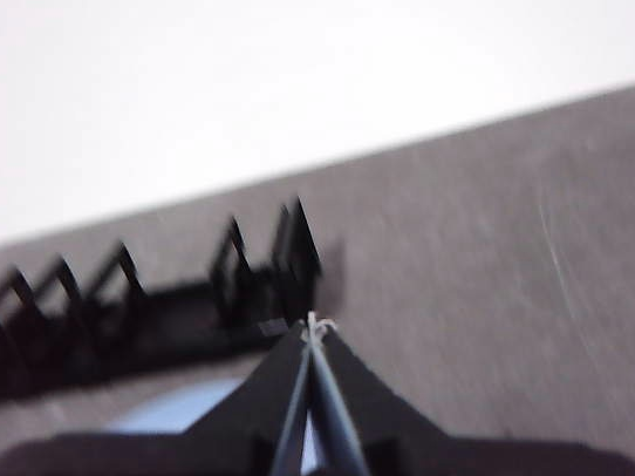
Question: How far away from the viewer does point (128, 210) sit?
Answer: approximately 830 millimeters

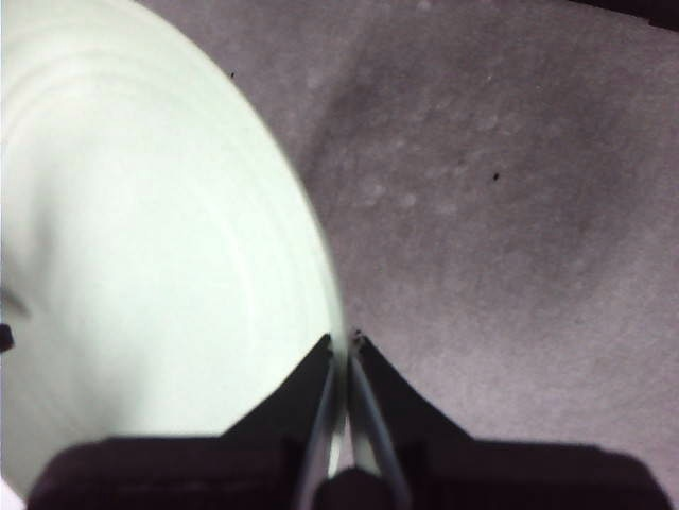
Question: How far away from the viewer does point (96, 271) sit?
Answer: approximately 183 millimeters

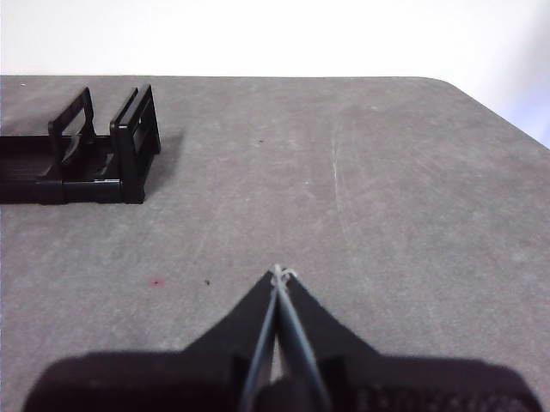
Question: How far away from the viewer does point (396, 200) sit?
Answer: approximately 386 millimeters

